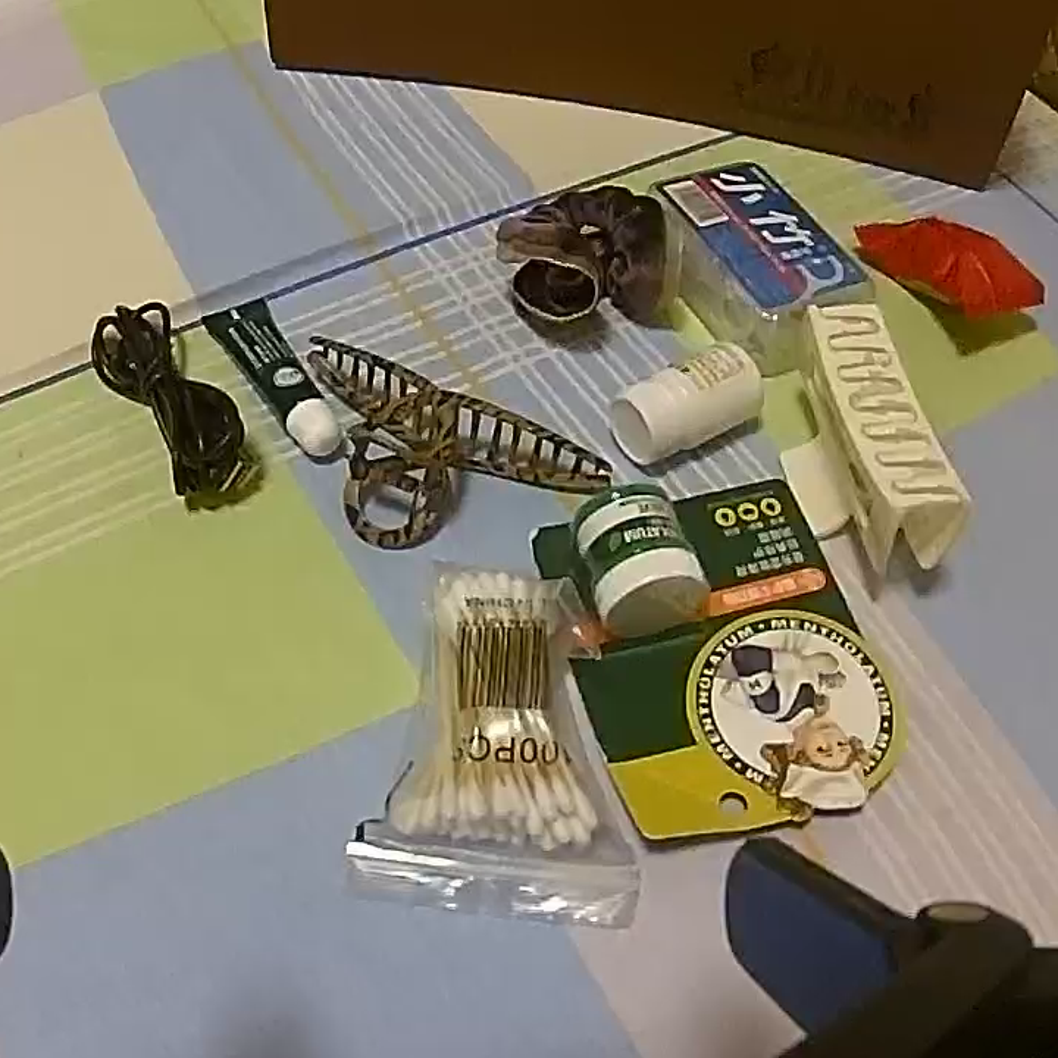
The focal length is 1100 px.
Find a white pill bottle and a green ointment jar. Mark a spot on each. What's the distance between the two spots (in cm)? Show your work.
White pill bottle: at (686, 398), depth: about 33.8 cm
Green ointment jar: at (634, 559), depth: about 30.0 cm
Offset across the image: about 5.9 cm
Depth offset = 33.8 - 30.0 = 3.8 cm
Straight-line distance = sqrt(offset across the image^2 + depth offset^2) = sqrt(5.9^2 + 3.8^2) = 7.0 cm
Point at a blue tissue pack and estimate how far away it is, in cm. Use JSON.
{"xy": [773, 250], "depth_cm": 36.9}
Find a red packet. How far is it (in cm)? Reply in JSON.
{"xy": [949, 263], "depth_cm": 36.8}
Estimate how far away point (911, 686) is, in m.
0.306
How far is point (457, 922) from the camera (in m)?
0.278
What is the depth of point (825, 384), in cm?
31.9
